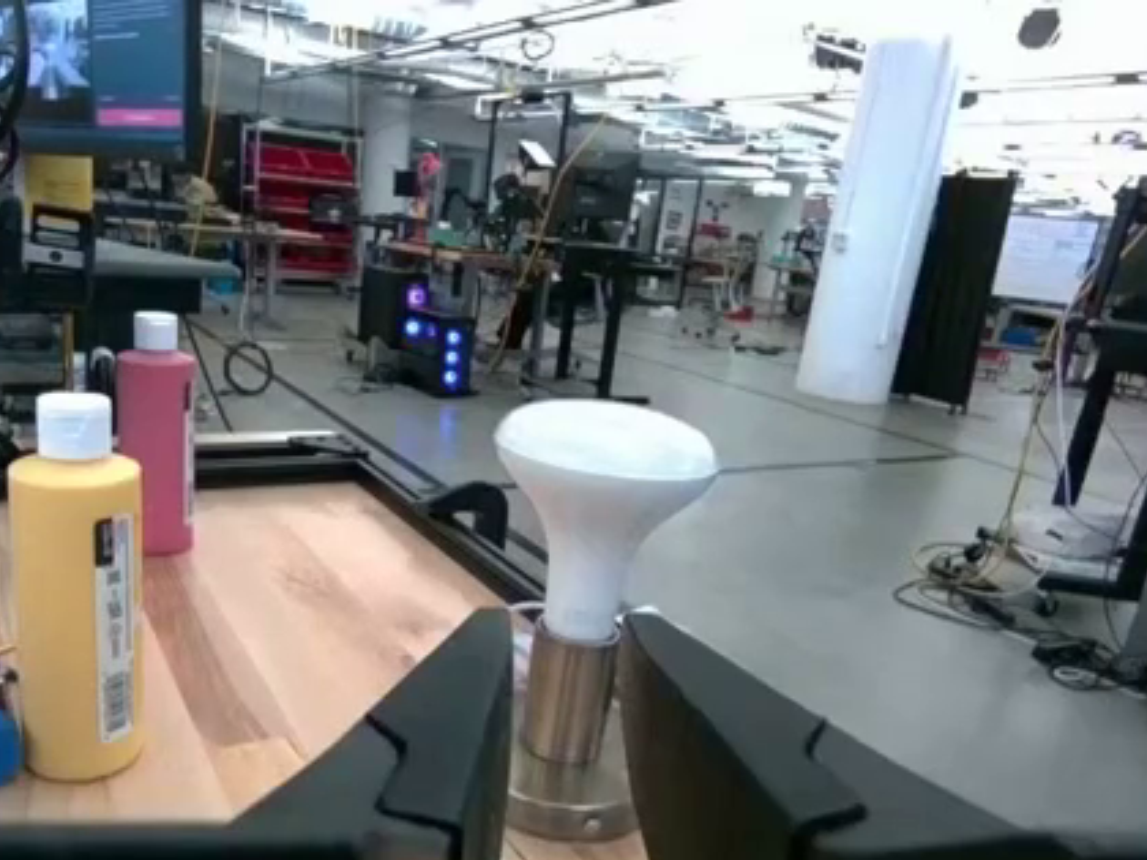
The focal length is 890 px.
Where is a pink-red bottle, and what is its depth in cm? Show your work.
Position in the image: (159, 367)
Edges: (157, 312), (157, 552)
Span in the image = 552 − 312 = 240 px
Actual span ≈ 16.4 cm
Distance = focal length × actual span / span in the image = 890 × 16.4 / 240 = 60.8 cm
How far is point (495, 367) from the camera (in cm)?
599.8
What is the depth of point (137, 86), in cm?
93.2
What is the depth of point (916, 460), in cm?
515.7
